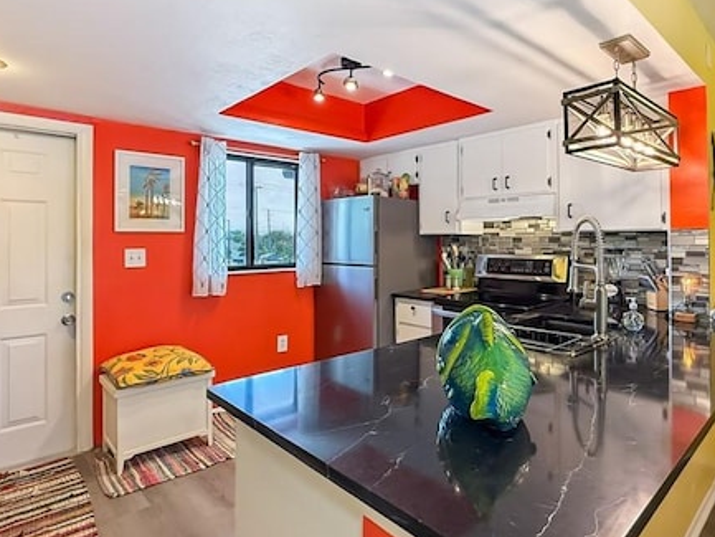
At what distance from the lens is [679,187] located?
87.4 inches

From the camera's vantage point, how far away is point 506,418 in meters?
0.96

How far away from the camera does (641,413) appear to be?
3.57 feet

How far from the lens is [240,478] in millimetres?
1454

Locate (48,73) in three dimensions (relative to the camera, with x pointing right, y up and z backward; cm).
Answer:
(-144, 92, -226)

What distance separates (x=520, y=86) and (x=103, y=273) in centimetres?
277

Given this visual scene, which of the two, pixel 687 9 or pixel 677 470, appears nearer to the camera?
pixel 677 470

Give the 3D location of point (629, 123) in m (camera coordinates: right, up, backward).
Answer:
(0.91, 0.49, -1.43)

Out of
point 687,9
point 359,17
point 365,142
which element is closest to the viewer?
point 359,17

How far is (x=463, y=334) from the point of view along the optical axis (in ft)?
3.37

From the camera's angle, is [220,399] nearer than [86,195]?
Yes

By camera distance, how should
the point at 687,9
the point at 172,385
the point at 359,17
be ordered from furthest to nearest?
the point at 172,385 > the point at 687,9 > the point at 359,17

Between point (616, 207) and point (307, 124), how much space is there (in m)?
2.10

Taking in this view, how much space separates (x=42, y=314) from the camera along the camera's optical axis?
300 cm

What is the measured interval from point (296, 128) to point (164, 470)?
2267 mm

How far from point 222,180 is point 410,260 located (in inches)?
61.4

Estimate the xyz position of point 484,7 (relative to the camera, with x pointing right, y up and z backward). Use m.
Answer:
(0.41, 0.84, -1.40)

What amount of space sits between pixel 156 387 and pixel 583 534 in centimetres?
271

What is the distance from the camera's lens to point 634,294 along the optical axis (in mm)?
2689

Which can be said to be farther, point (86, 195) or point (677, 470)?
point (86, 195)

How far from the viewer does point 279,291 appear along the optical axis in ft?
12.9

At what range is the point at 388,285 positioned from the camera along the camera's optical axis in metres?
3.58

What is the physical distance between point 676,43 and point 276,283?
3.13 meters
